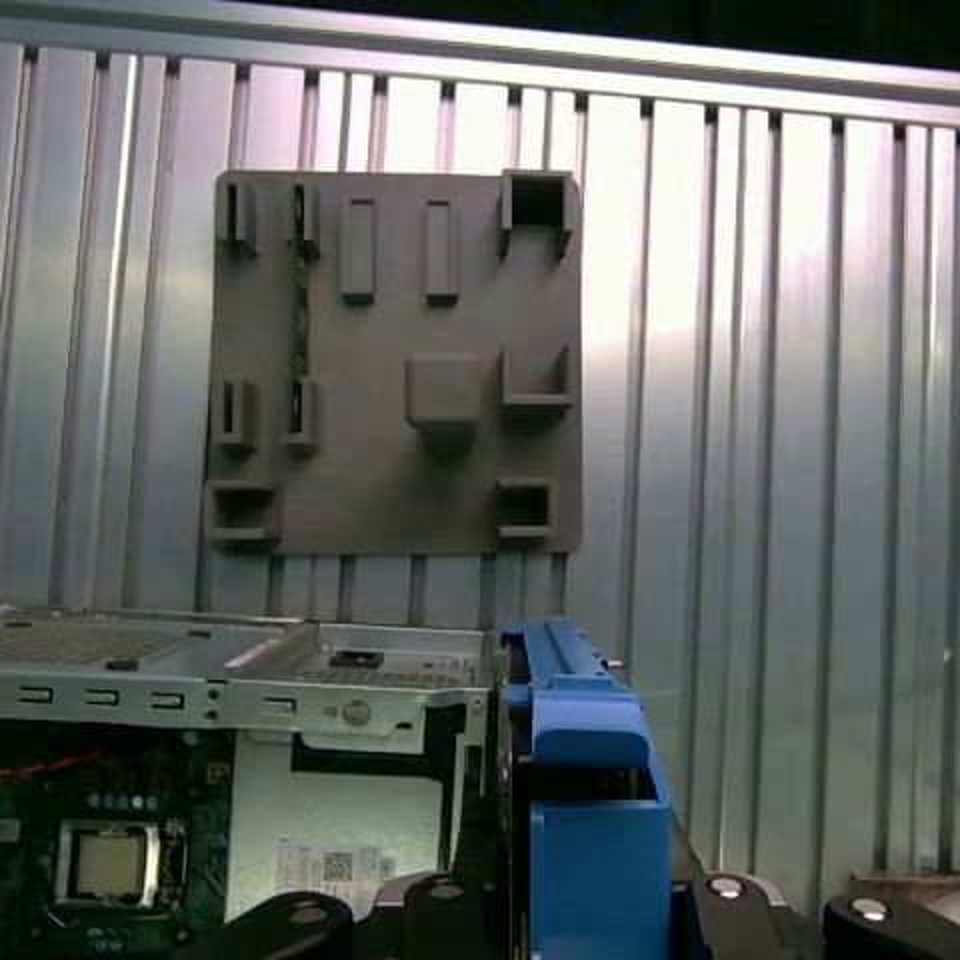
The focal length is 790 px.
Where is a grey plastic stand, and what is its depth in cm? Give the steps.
Position in the image: (397, 315)
Opposite edges: (392, 174), (392, 552)
Apparent size = 552 - 174 = 378 px
True size ≈ 21.4 cm
Depth = focal length · true size / apparent size = 790 · 21.4 / 378 = 44.7 cm
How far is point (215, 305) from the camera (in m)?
0.442
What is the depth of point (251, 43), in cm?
45.5
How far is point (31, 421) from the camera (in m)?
0.435
